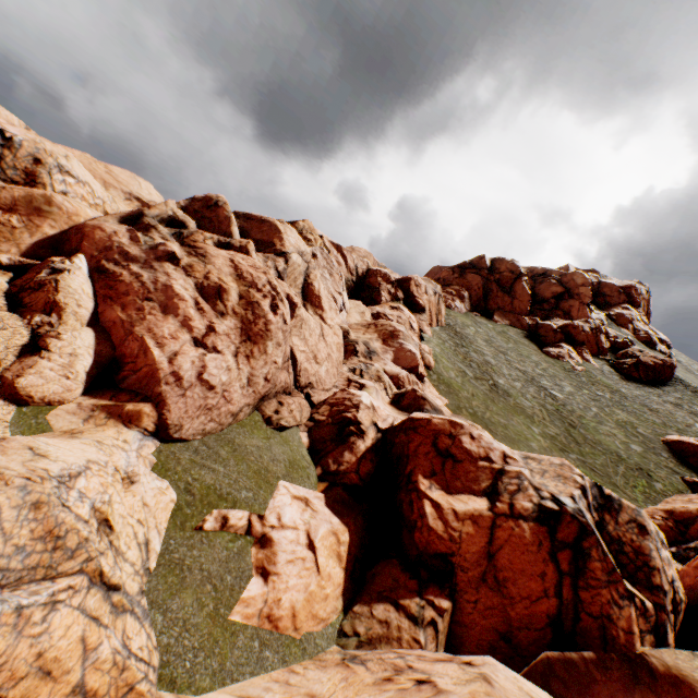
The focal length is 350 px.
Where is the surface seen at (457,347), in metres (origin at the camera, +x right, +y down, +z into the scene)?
(12.56, -0.19, 40.41)

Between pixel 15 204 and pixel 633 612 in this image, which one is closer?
pixel 633 612

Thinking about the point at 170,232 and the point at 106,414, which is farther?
the point at 170,232

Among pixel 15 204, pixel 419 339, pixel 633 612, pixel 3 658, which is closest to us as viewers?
pixel 3 658

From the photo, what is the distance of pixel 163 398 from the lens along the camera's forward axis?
9.97 m

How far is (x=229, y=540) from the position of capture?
28.8 ft

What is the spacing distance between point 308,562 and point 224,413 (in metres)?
5.03

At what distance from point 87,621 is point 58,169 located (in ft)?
232

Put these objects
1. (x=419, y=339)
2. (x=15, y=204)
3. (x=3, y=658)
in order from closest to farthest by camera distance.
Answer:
(x=3, y=658) → (x=15, y=204) → (x=419, y=339)

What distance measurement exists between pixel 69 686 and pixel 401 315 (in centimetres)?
3315

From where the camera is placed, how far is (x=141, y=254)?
12.3 metres

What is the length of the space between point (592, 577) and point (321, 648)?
8031 mm

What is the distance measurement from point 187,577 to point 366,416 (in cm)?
830

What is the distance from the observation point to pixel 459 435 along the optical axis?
12.5 m

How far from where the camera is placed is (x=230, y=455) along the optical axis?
10.6 meters

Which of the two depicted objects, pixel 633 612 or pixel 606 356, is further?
pixel 606 356

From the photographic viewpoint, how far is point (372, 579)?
1006 cm

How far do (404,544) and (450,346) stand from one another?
3131 cm

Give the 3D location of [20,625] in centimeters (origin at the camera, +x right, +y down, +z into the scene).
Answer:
(-434, 365, 461)

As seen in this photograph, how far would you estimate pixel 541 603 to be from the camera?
9922mm

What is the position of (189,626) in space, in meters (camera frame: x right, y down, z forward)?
(-3.27, 5.68, 7.14)

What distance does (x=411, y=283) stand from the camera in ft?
134

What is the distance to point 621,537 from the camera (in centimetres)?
1175
